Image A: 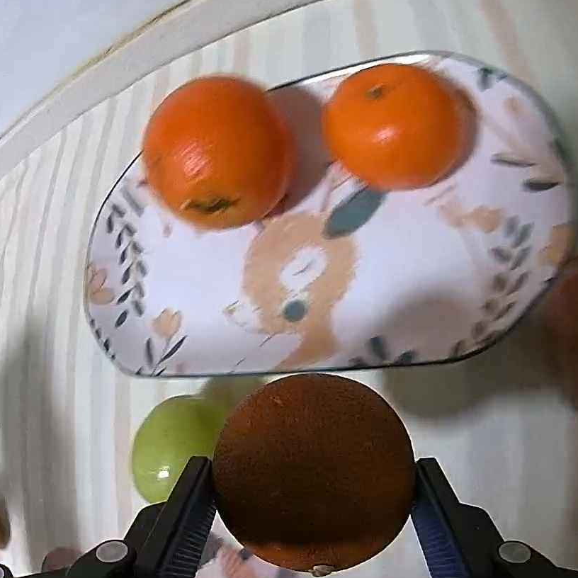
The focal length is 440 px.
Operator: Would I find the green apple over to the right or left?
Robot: Left
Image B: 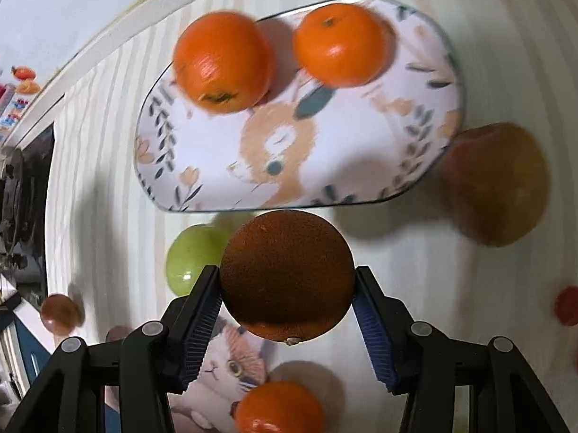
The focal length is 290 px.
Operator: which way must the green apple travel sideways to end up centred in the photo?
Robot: Right
